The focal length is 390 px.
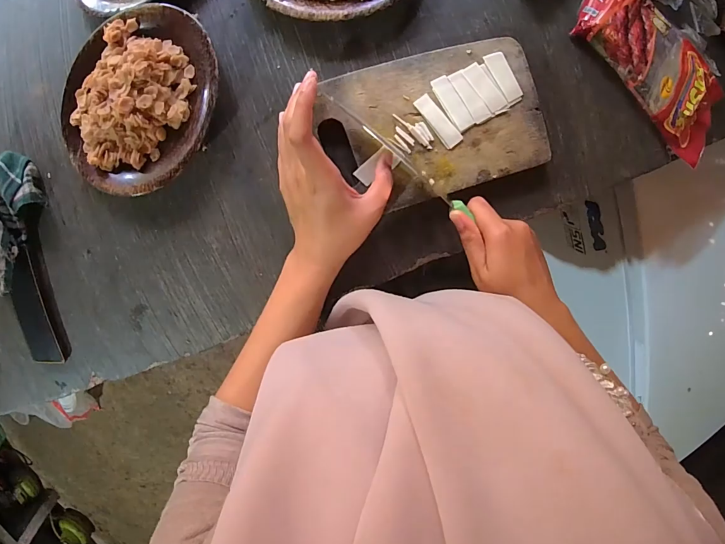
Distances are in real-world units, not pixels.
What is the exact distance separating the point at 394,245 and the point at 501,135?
14.8cm

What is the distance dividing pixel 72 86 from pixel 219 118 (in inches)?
7.03

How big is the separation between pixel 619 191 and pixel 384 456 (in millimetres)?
553

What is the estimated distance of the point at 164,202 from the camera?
1.148 feet

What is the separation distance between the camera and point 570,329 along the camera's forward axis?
1.005ft

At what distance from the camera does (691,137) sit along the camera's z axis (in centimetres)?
34.1

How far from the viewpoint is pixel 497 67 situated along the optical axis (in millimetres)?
312

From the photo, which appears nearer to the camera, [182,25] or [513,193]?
[182,25]

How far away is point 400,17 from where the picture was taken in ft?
1.019

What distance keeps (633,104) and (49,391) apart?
875 mm

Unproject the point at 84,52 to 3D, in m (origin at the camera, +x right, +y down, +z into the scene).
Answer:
(-0.291, -0.221, 0.274)

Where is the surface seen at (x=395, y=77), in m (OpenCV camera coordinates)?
(0.029, -0.173, 0.314)

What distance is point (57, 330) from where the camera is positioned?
0.373 m

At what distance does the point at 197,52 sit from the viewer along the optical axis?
0.957 ft

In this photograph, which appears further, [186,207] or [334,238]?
[186,207]

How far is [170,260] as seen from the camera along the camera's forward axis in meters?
0.366

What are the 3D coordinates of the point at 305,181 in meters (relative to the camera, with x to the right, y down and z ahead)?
(-0.045, -0.071, 0.297)

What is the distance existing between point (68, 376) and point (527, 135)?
24.93 inches

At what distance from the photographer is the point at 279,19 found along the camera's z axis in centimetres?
30.5

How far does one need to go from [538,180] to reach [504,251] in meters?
0.126
